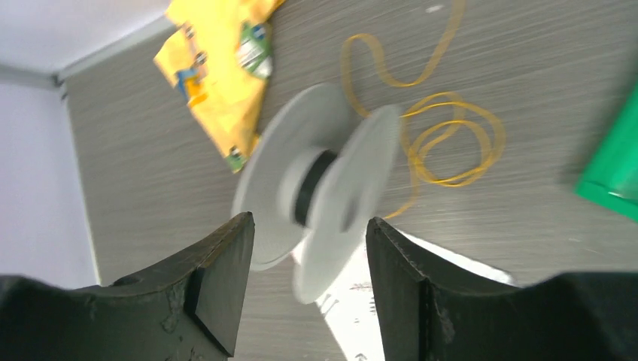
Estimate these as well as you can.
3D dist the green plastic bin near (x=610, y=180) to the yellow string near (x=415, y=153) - 17.4cm
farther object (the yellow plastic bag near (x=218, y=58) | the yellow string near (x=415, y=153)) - the yellow plastic bag
